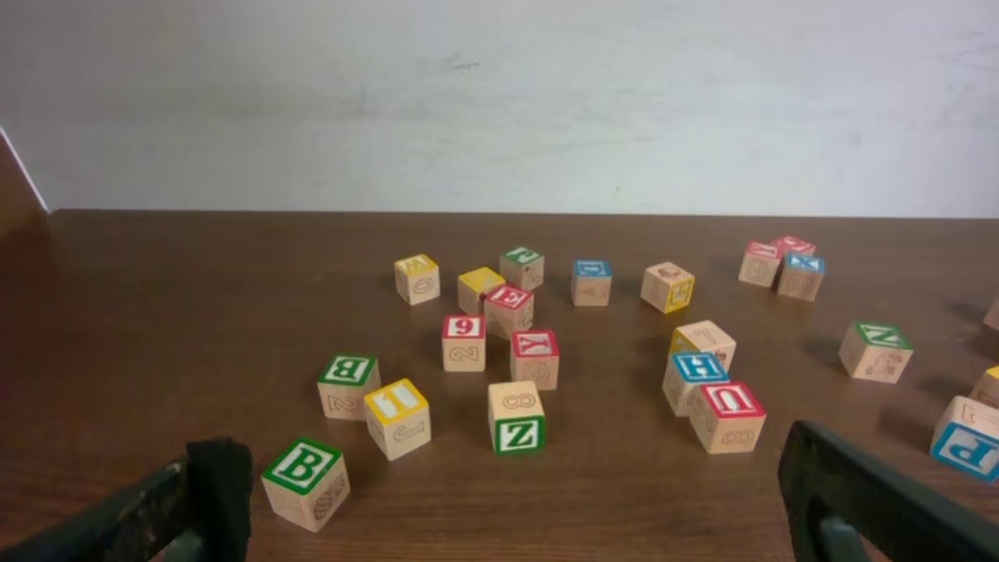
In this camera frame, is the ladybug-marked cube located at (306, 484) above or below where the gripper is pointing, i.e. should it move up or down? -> down
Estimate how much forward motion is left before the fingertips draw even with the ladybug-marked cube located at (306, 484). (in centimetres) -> 11.0 centimetres
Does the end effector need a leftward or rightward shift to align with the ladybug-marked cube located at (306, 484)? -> left
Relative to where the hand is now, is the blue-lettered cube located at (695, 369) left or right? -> right
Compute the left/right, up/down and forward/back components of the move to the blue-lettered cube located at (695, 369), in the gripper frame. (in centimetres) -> right by 12.8 centimetres, then down by 12.4 centimetres, then forward by 20.1 centimetres
